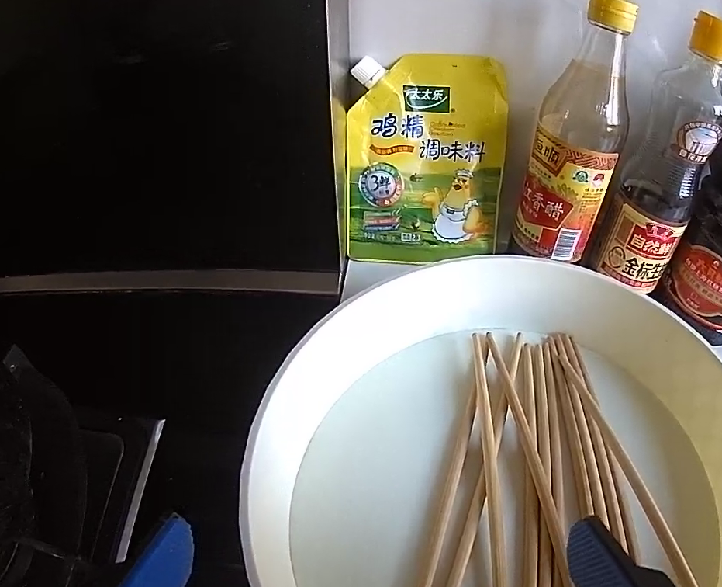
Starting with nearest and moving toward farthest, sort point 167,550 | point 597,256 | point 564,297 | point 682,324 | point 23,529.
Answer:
point 167,550, point 23,529, point 682,324, point 564,297, point 597,256

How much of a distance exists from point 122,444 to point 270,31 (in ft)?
0.919

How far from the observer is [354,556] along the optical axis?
0.212 meters

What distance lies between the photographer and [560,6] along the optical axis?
0.284 metres

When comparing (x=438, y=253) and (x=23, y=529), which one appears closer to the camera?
(x=23, y=529)

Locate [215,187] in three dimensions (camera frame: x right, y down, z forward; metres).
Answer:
(-0.107, -0.081, 0.336)

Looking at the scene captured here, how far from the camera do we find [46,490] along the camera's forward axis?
0.217m

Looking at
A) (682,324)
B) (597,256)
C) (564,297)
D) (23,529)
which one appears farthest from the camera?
(597,256)

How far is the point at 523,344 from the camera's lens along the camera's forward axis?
0.303 metres

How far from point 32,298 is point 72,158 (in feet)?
0.568

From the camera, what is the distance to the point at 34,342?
1.175 feet

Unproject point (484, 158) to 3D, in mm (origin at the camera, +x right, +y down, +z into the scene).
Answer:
(95, -110, 360)

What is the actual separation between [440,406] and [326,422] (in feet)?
0.225

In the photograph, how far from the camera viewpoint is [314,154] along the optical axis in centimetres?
31.3

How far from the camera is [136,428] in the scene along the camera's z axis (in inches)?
11.56

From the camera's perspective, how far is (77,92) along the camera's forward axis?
27.5cm

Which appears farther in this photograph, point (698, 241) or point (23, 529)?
point (698, 241)

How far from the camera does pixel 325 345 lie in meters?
0.253

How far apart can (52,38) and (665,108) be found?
1.349 ft

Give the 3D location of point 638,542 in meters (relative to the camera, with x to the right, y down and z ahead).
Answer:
(0.157, 0.132, 0.205)

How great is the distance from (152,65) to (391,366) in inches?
10.01

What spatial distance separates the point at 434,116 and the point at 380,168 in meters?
0.061
